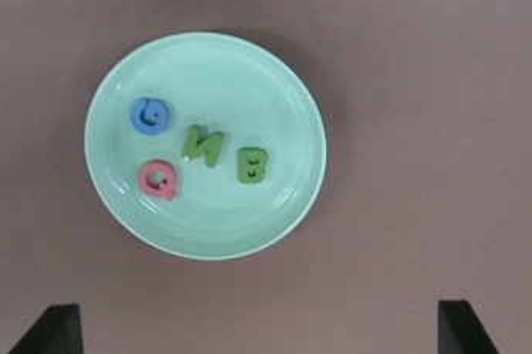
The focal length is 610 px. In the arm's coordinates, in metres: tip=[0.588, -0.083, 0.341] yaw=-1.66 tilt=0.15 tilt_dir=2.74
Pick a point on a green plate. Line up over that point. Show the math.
Green plate: at (242, 197)
Going straight down, the gripper lands at: (301, 57)
Offset right in the picture: about -0.052 m
Offset up in the picture: about -0.124 m
Picture right, in the arm's axes = (cos(yaw), sin(yaw)) = (cos(-1.66), sin(-1.66)) = (-0.089, -0.996)
Picture up, in the arm's axes = (-sin(yaw), cos(yaw)) = (0.996, -0.089)
Move = offset right * picture right + offset up * picture up = -0.052 * (-0.089, -0.996) + (-0.124) * (0.996, -0.089) = (-0.119, 0.063) m
Target = tip + move = (0.588, -0.083) + (-0.119, 0.063) = (0.469, -0.020) m
Length of the move = sqrt((-0.119)^2 + 0.063^2) = 0.135 m
Lined up before moving (within 0.02 m)? 0.135 >= 0.02, so no
